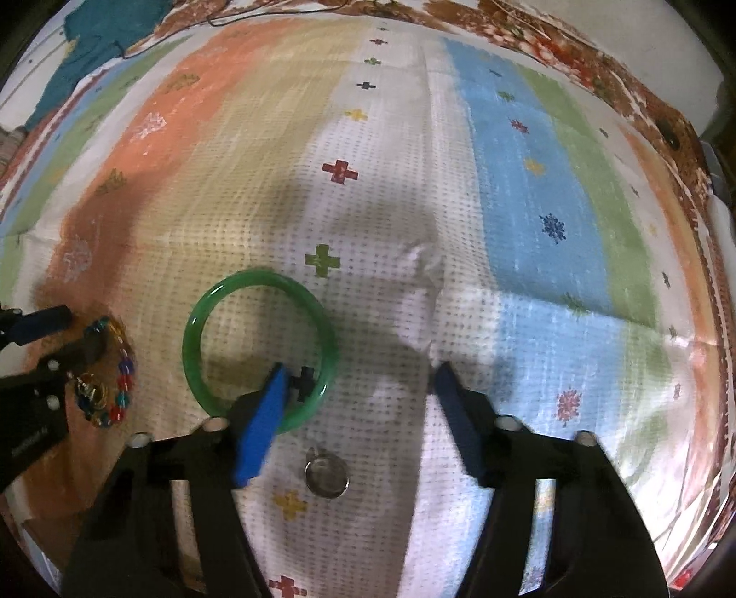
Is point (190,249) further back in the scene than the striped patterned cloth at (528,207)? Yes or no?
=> No.
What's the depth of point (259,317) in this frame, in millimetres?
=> Looking through the camera, point (259,317) is about 122 millimetres away.
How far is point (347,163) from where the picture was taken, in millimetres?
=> The camera sees point (347,163) at a depth of 150 millimetres.
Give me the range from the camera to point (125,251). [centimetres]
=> Seen from the camera, point (125,251) lies at a depth of 12.5 centimetres.
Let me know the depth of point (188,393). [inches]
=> Along the camera's viewing axis, point (188,393) is 4.3 inches out.
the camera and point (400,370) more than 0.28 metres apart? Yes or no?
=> No.
